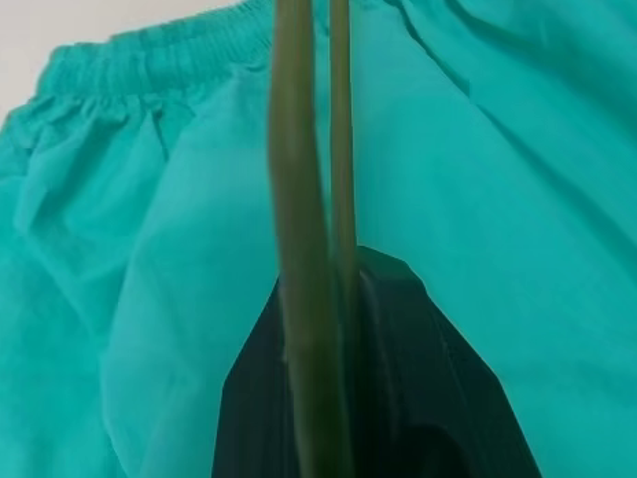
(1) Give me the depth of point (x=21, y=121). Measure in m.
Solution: 0.224 metres
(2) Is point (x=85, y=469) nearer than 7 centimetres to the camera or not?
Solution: no
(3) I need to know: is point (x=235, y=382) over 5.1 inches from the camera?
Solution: no
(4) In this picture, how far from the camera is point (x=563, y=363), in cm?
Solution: 12.3 centimetres
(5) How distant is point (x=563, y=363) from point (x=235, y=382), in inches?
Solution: 3.3 inches
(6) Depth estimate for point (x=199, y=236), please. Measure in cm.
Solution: 13.9 centimetres
